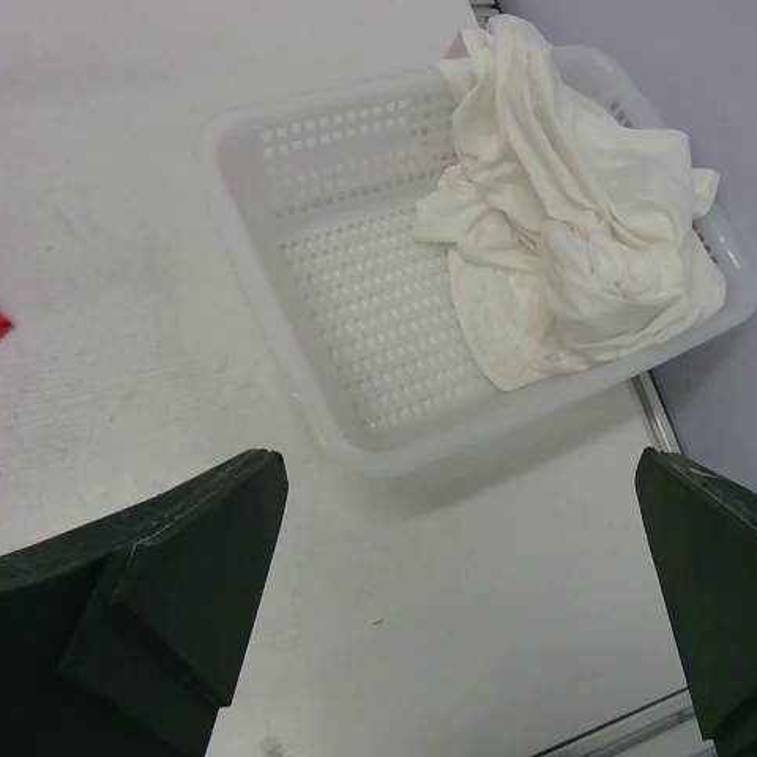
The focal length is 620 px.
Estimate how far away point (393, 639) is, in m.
0.409
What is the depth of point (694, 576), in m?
0.116
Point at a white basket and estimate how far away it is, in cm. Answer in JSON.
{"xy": [319, 174], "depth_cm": 47.1}
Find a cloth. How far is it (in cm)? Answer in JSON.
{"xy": [565, 208], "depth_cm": 44.6}
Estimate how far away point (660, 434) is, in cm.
52.5
